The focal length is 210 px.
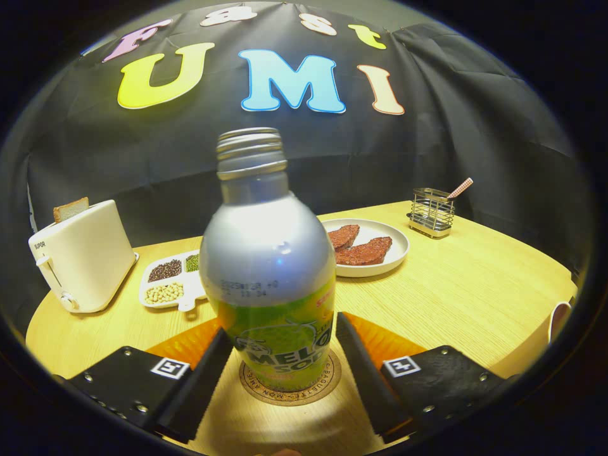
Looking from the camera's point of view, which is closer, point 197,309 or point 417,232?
point 197,309

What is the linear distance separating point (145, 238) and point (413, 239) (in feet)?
2.239

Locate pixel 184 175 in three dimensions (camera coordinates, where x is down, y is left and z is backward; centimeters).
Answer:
(-16.2, 30.8, -46.4)

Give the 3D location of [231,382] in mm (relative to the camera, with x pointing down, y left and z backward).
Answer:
(159, 62, -127)

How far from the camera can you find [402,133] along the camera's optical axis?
2.289ft

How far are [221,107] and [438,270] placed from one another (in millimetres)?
649

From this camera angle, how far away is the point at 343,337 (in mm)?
122

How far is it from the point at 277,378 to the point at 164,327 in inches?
7.29

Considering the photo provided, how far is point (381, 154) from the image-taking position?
2.252 feet

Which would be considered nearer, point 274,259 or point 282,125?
point 274,259

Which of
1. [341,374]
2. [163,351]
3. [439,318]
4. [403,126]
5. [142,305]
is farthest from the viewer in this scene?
[403,126]

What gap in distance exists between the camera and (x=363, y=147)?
0.651 m

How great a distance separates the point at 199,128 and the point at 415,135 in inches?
32.50

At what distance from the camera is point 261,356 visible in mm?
88

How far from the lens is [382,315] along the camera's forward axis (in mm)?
207

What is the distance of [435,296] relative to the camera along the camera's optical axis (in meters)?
0.221

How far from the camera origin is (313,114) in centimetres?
55.1

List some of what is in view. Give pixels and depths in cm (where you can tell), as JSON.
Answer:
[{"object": "coaster", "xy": [291, 397]}, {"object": "bottle", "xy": [268, 266], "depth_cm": 7.2}, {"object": "counter", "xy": [465, 291]}]
